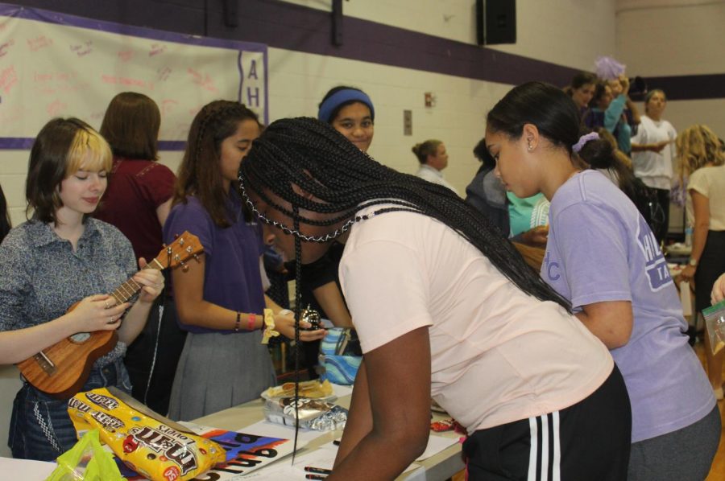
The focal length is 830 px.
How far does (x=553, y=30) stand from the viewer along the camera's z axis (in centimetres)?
998

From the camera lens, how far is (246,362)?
2.77 m

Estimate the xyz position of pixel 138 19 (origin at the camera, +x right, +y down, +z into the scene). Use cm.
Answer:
(-126, -124, 464)

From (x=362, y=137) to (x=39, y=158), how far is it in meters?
1.26

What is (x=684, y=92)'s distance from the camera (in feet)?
37.4

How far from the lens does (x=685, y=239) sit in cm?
860

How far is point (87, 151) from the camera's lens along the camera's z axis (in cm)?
246

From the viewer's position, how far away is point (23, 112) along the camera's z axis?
399 cm

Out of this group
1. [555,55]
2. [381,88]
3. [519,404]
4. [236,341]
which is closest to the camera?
[519,404]

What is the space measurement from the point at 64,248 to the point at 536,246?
1763mm

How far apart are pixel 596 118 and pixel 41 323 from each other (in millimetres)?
6157

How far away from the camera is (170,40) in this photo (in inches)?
190

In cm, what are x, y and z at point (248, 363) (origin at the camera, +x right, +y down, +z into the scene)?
(-38, 42, 278)

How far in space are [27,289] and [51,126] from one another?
1.63 ft

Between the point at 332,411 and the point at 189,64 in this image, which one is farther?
the point at 189,64

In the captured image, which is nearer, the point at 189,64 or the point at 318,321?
the point at 318,321

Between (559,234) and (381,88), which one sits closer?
(559,234)

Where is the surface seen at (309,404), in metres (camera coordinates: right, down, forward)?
(-0.15, 0.47, 2.35)

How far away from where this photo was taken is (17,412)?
2.36 metres

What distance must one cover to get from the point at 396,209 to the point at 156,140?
9.33 feet

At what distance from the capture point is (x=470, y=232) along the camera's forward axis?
4.47ft

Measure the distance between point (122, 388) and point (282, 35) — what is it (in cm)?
373

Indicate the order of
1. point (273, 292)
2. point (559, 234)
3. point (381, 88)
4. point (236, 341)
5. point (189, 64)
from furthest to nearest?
point (381, 88) > point (189, 64) > point (273, 292) > point (236, 341) > point (559, 234)
